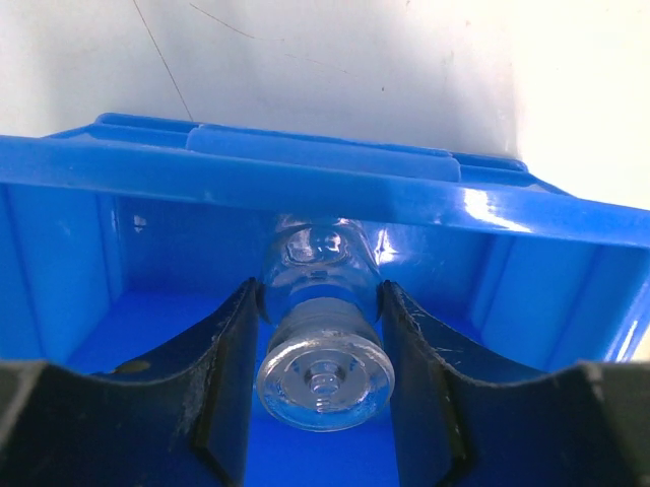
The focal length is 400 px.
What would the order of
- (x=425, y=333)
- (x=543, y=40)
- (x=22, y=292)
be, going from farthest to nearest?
(x=543, y=40)
(x=22, y=292)
(x=425, y=333)

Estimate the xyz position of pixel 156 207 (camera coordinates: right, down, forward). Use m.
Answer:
(-0.078, -0.018, 0.180)

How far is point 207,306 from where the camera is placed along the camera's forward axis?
196 millimetres

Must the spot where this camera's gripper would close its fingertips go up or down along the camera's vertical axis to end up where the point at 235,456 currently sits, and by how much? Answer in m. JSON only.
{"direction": "down", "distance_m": 0.034}

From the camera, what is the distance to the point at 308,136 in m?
0.168

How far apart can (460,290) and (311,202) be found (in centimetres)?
13.2

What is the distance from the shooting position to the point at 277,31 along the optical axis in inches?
6.13

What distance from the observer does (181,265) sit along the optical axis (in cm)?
19.3

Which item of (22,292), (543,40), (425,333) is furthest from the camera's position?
(543,40)

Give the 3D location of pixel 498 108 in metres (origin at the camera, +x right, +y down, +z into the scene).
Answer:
(0.073, -0.060, 0.171)

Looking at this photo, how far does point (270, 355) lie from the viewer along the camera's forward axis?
0.105 m

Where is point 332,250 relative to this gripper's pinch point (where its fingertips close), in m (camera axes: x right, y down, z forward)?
(0.003, -0.017, -0.010)

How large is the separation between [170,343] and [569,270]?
128 millimetres

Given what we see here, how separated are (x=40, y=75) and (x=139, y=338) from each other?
0.376 feet

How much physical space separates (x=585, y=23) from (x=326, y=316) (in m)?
0.157

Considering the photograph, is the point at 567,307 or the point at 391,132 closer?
the point at 567,307

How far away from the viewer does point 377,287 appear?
141 millimetres

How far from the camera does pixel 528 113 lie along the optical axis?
0.172 meters

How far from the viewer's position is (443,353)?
0.269 feet

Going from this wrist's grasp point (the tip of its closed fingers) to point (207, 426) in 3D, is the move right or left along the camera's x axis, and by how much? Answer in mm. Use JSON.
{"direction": "left", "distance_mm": 21}

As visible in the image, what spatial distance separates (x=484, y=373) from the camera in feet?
0.216

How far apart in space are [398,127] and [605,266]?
95 millimetres

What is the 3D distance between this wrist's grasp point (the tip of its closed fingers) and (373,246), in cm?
5.5

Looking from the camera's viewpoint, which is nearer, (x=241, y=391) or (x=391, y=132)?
(x=241, y=391)

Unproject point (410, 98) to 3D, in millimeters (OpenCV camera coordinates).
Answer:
(35, -63, 168)

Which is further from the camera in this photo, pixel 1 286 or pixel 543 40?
pixel 543 40

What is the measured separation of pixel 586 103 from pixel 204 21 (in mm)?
164
